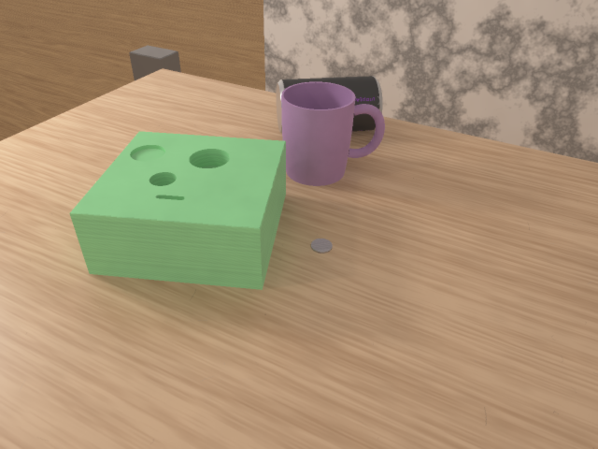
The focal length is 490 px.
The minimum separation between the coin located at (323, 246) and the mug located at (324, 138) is 9 cm.
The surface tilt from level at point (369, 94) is 49 degrees.
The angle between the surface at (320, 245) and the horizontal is 0 degrees.
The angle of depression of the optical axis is 37 degrees.
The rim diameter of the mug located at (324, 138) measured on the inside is 7 cm.
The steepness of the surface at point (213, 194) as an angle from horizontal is 0 degrees.
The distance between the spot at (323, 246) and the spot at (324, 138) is 11 cm.
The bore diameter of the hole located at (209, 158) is 4 cm.
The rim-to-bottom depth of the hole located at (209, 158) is 2 cm.
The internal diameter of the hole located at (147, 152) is 3 cm.
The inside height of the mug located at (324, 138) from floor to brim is 8 cm.
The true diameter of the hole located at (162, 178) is 2 cm.
